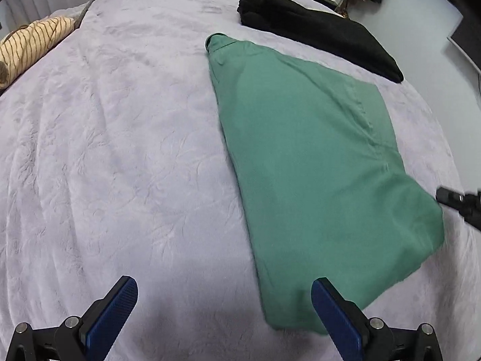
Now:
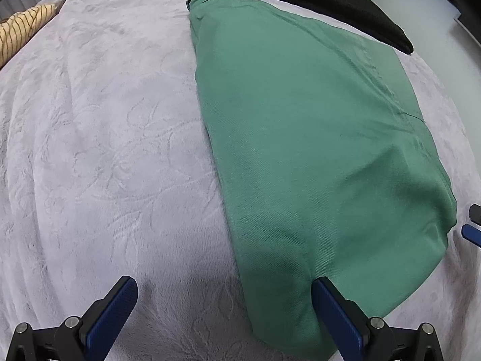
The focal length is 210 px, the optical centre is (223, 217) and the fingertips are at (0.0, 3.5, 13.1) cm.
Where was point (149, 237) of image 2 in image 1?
[181, 245]
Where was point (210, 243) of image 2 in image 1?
[230, 249]
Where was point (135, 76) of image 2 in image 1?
[165, 109]
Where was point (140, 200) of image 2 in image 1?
[174, 215]
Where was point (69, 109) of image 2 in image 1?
[103, 131]
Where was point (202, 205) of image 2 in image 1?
[223, 220]
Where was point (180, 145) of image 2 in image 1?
[206, 173]
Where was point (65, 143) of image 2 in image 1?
[102, 162]
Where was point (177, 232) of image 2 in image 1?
[204, 241]
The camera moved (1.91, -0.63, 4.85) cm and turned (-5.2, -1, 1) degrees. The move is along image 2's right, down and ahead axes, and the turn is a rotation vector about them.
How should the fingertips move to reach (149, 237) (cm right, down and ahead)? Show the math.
Same point in image 1: (181, 245)
Lens distortion: too large to triangulate
Estimated depth ≈ 13.9 cm
Right of the camera ≈ -5.1 cm
Down from the camera ≈ 1.4 cm
From the fingertips = (right, down, depth) - fingertips = (-5.1, 1.4, 13.9) - (0.0, 3.5, 13.1) = (-5.1, -2.1, 0.8) cm
Is that point where the fingertips would close? no
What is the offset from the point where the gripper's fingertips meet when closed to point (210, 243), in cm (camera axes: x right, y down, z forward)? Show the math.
Same point in image 1: (230, 249)
Lens distortion: small
Without the rotation = (230, 249) rotated by (5.2, 1, -1) degrees = (234, 230)
Parallax in x = 234 - 210 = 24 px
Pixels from centre = 234 - 223 = 11 px
Depth = (focal length × move right - pixels from centre × move ahead) / parallax = (210 × 1.91 - 11 × 4.85) / 24 = (401.1 - 53.35) / 24 = 347.75 / 24 = 14.5 cm
Right of the camera = (x - centre x) × depth / focal length = (210 - 223) × 14.5 / 210 = -0.9 cm
Down from the camera = (y - centre y) × depth / focal length = (243 - 217) × 14.5 / 210 = 1.8 cm
From the fingertips = (right, down, depth) - fingertips = (-0.9, 1.8, 14.5) - (0.0, 3.5, 13.1) = (-0.9, -1.7, 1.4) cm
Is that point where the fingertips would close? no
